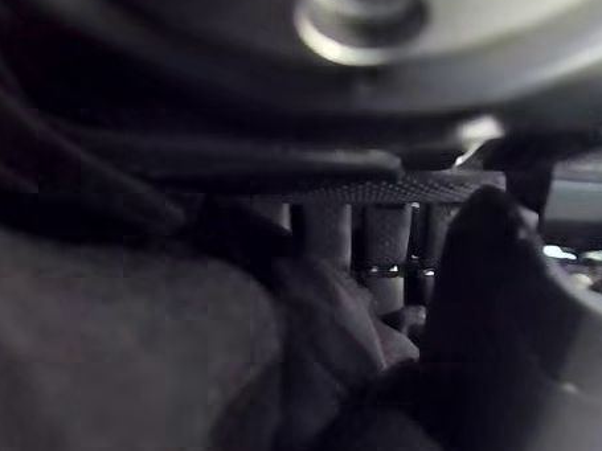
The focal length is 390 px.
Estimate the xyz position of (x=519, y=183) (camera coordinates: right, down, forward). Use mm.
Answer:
(28, -6, 50)

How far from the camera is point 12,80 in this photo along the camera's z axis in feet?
0.199

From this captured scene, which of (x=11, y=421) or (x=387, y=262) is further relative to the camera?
(x=387, y=262)

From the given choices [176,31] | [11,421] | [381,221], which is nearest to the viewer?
[11,421]

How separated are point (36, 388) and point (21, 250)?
0.018m

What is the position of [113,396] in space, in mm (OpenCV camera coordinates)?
(-17, 16, 38)

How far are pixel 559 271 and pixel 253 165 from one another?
0.045m

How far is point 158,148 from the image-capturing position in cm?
6.4

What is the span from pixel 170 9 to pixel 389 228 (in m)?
0.075

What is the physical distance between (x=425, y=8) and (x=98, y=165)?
0.171 feet

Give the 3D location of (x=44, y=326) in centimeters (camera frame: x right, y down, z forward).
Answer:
(-2.3, 0.9, 3.8)

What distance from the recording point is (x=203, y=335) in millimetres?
52

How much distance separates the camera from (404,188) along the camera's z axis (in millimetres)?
67

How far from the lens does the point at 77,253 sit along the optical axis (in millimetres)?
51

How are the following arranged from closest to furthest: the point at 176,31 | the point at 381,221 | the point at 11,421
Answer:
the point at 11,421 < the point at 176,31 < the point at 381,221

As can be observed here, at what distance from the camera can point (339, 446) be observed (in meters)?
0.052

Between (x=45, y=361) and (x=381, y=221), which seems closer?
(x=45, y=361)

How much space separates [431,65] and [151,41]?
3.2cm

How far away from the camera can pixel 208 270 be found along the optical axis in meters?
0.064

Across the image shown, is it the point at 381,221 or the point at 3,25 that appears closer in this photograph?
the point at 3,25

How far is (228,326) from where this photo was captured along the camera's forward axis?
0.189ft

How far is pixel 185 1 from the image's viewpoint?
0.046 meters
